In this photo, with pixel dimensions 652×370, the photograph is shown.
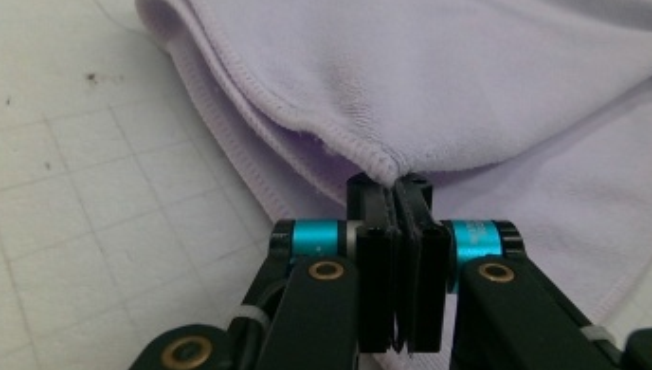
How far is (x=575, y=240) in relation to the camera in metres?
0.17

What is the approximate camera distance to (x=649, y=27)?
0.931 feet

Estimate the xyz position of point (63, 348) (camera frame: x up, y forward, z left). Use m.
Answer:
(-0.039, 0.100, 0.062)

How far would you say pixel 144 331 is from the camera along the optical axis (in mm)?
107

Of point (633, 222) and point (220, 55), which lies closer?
point (220, 55)

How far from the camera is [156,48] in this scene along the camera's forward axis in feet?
0.58

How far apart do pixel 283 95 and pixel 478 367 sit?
3.63 inches

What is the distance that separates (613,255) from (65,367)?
0.645ft

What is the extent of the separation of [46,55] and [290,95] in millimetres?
99

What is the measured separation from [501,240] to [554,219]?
111 millimetres

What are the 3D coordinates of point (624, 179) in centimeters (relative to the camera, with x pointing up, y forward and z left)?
(0.3, 20.5, -15.5)

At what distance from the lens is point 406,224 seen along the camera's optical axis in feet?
0.27

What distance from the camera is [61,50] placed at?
162mm

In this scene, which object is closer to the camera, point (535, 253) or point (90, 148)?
point (90, 148)

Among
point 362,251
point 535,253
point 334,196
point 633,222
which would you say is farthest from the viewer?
point 633,222

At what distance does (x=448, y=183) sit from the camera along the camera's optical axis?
0.543 feet

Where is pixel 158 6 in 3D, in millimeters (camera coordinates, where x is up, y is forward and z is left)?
(70, 164, 66)

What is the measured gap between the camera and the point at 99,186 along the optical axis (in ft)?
0.42

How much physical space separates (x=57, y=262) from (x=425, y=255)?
97 mm

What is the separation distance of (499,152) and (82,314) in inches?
5.97

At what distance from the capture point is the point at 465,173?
0.17 meters

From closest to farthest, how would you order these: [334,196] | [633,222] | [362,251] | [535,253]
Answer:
[362,251] → [334,196] → [535,253] → [633,222]

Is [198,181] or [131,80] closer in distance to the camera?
[198,181]
